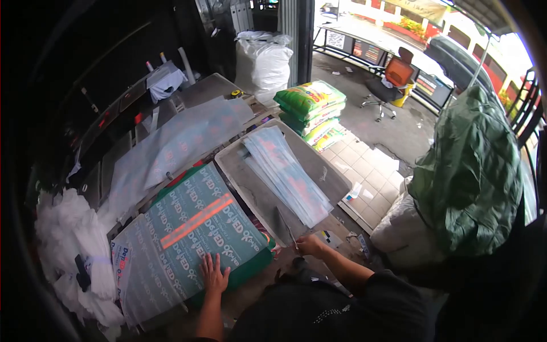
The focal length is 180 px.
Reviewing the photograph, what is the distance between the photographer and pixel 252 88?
5.757 ft

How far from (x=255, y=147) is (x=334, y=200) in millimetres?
427

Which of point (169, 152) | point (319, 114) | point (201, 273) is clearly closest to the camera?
point (201, 273)

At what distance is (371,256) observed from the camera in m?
1.245

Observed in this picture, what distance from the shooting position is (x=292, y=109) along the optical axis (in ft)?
4.647

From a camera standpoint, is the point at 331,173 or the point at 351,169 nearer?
the point at 331,173

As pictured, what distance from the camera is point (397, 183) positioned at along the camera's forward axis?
166.9cm

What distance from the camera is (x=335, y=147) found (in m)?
1.961

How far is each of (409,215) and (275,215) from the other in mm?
785

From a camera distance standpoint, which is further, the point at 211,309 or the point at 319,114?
the point at 319,114

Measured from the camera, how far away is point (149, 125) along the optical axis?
3.462 ft

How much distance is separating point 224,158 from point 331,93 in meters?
1.212

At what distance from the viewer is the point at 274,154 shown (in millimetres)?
822

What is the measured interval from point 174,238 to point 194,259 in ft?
0.462

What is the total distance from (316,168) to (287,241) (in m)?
0.343

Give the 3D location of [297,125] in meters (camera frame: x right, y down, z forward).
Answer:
(0.121, -0.391, 1.523)

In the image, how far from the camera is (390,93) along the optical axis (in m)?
2.030

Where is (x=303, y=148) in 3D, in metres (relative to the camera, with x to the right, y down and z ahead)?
(0.090, -0.096, 0.833)

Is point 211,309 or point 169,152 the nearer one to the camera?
point 211,309

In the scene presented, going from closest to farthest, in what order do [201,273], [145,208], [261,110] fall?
[201,273] < [145,208] < [261,110]

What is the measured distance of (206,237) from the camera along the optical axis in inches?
24.74

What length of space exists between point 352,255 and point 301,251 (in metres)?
1.039

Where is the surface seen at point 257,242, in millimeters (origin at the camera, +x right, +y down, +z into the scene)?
(-99, 278, 619)
